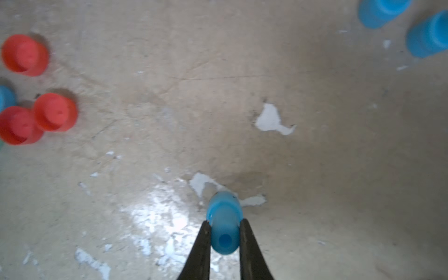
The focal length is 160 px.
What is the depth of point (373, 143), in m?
0.128
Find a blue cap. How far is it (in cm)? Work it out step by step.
Location: (224, 211)
Edges: (210, 225), (241, 220)
Span in the image = √((241 − 210)² + (225 − 220)²) = 31 px
Physical span ≈ 1.9 cm
Depth = focal length × physical span ÷ span in the image = 160 × 1.9 ÷ 31 = 9.8 cm
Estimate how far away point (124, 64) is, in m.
0.123
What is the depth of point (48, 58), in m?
0.121
